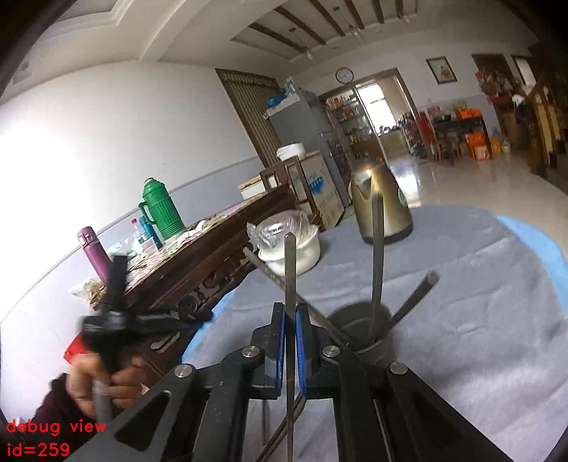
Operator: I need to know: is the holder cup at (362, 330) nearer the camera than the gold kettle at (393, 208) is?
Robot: Yes
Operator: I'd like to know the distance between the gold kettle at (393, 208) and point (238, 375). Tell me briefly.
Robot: I'd say 0.517 m.
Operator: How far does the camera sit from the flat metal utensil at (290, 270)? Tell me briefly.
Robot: I'd say 0.130 m.
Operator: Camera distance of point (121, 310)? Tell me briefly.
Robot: Maybe 0.169 m.
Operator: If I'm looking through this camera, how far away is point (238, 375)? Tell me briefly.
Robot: I'd estimate 0.066 m.
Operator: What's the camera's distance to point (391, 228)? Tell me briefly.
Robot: Point (391, 228) sits about 0.493 m away.
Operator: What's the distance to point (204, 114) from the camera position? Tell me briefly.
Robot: I'd say 1.869 m.
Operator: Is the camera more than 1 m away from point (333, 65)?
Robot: Yes
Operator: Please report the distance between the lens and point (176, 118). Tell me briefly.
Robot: 1.588 m from the camera.
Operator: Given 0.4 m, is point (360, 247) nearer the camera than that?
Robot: No
